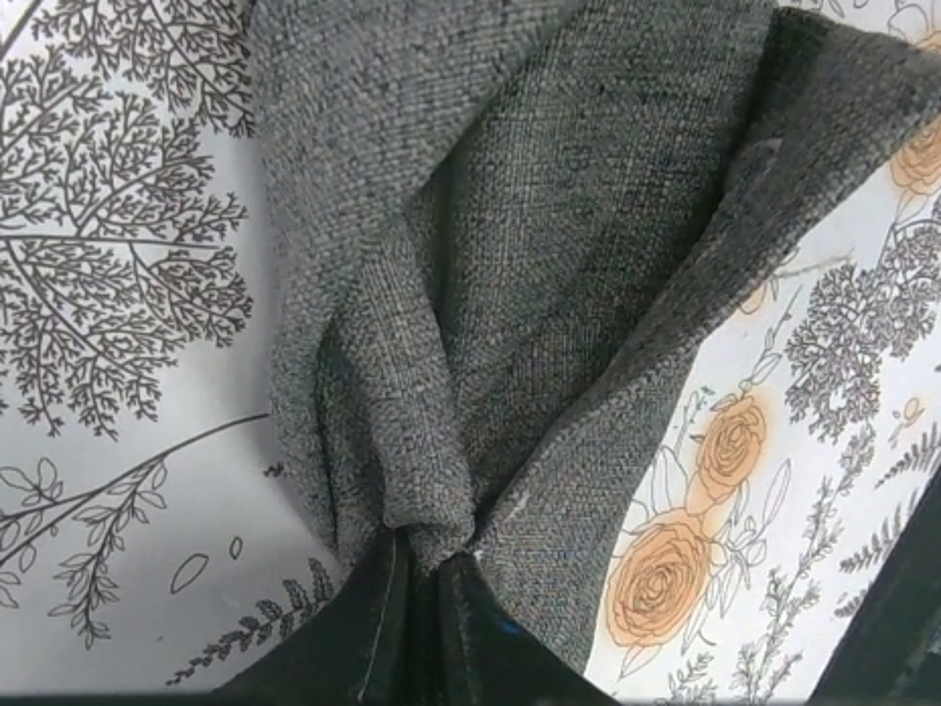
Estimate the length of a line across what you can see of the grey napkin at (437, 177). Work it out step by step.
Actual size: about 7.9 cm
Edge pixels: (254, 60), (698, 345)
Size in the image = sqrt((698 - 254)^2 + (345 - 60)^2) = 528 px
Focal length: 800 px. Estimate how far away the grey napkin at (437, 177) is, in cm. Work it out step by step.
Depth = focal length * actual size / size in the image = 800 * 7.9 / 528 = 12.0 cm
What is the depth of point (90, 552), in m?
0.13
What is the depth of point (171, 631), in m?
0.14
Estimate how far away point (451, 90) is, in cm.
10.1
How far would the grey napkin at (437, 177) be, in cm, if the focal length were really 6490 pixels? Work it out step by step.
Depth = focal length * actual size / size in the image = 6490 * 7.9 / 528 = 97.1 cm
